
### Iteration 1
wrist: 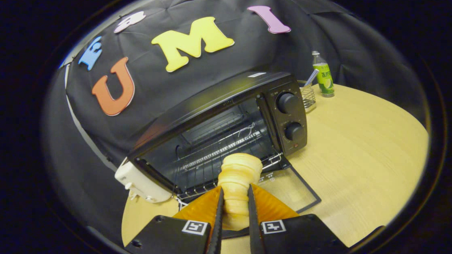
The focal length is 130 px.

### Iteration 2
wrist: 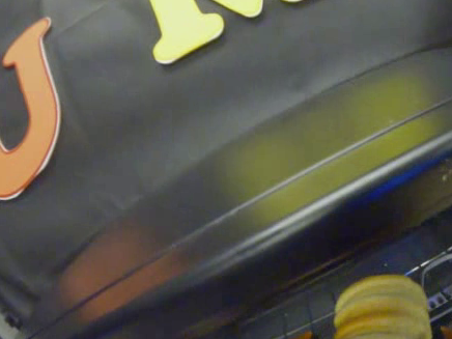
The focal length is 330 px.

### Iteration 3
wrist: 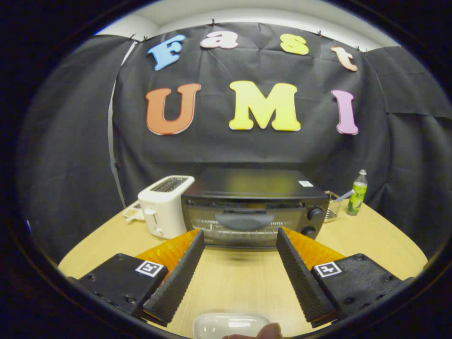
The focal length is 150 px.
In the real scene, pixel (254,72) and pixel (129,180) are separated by 0.96 meters, point to point.
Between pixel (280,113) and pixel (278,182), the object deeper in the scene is pixel (280,113).
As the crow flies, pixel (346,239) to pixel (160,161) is 0.86 meters.
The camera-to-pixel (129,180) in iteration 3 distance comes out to 0.74 meters.
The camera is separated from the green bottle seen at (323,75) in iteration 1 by 0.32 meters.
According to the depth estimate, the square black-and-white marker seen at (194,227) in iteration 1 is 0.05 meters from the camera.
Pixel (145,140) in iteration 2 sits 0.49 meters from the camera.
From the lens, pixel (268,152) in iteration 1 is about 0.25 meters away.
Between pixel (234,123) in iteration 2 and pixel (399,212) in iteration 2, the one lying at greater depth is pixel (234,123) in iteration 2.
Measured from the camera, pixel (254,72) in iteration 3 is 0.62 meters away.
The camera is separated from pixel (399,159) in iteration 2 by 0.06 meters.
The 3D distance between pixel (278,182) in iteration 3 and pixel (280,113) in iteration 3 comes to 0.46 meters.
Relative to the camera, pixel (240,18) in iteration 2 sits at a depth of 0.46 meters.
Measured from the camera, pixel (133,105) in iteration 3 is 0.66 meters away.
